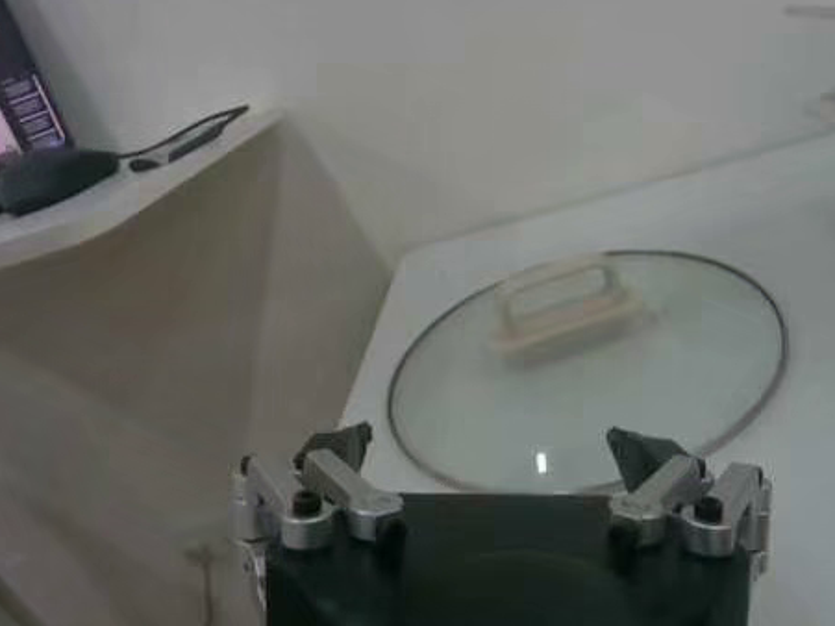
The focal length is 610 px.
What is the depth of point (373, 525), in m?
0.14
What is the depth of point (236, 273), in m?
0.77
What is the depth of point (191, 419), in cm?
88.1
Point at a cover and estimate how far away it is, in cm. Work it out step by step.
Position in the image: (584, 362)
Edge pixels: (400, 449), (770, 297)
Size in the image = √((770 − 400)² + (449 − 297)²) = 400 px
Physical size ≈ 27.5 cm
Distance from the camera = focal length × physical size ÷ size in the image = 610 × 27.5 ÷ 400 = 41.9 cm
